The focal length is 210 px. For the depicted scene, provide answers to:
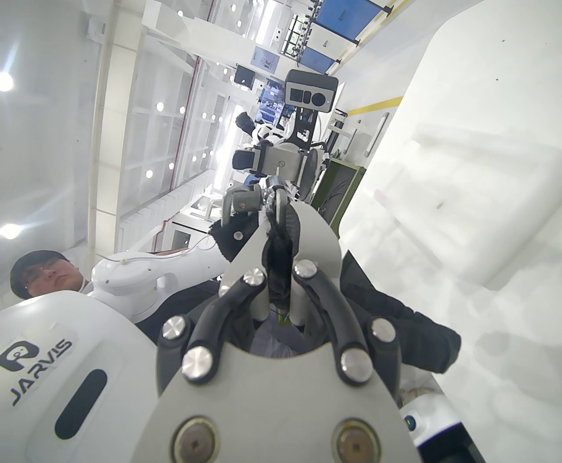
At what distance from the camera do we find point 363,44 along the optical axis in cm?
385.1

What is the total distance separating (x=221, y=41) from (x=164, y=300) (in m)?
5.750

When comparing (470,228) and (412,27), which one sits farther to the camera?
(412,27)

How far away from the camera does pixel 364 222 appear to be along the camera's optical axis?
0.530 m

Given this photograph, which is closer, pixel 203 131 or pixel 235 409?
pixel 235 409

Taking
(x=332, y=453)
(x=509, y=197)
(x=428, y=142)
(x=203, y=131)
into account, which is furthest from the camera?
(x=203, y=131)

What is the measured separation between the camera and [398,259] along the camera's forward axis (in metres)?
0.388

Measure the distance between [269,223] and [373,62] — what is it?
13.392 feet

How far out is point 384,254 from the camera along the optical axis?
42.7cm

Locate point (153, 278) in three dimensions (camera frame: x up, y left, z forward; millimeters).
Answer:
(-110, 252, 409)

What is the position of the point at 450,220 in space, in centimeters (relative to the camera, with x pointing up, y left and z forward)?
(0.4, -24.7, 29.7)

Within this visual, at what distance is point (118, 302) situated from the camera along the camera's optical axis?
1.184 ft

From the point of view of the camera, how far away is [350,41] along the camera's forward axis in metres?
3.953

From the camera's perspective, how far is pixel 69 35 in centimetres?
262.9

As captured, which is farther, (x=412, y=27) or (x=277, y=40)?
(x=277, y=40)

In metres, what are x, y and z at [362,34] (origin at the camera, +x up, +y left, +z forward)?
(3.698, -1.605, 3.900)

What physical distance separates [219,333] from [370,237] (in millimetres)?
479

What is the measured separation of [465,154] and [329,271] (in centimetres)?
35.4

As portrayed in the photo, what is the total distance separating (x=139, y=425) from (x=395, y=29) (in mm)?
4160

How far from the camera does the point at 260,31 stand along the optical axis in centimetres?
527.7

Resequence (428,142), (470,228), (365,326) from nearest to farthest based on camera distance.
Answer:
(365,326) < (470,228) < (428,142)

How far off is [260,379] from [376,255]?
0.448 m

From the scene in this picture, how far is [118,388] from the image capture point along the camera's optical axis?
0.221 metres
